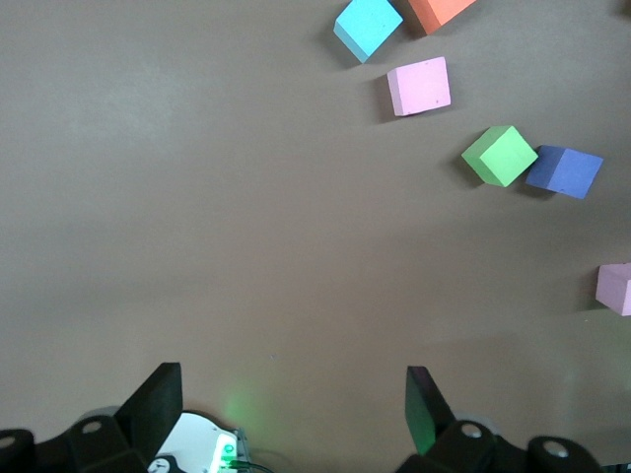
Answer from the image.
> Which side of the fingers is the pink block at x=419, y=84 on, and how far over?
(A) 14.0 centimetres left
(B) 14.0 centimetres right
(B)
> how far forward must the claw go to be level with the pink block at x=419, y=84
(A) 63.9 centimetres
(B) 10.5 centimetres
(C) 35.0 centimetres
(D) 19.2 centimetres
(C)
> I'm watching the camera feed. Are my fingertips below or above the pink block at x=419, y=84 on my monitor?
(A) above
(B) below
(B)
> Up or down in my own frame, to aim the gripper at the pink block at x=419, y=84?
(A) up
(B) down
(A)
